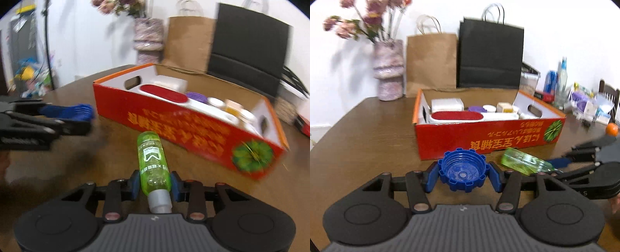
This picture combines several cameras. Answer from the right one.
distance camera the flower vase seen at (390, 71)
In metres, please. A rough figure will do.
0.46
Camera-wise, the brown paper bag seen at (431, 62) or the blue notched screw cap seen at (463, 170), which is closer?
blue notched screw cap
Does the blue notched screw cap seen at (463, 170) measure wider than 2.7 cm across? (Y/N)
Y
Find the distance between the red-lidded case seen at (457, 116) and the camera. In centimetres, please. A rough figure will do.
34
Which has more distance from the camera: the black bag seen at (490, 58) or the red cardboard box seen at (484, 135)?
black bag
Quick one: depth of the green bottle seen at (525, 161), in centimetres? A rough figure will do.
21
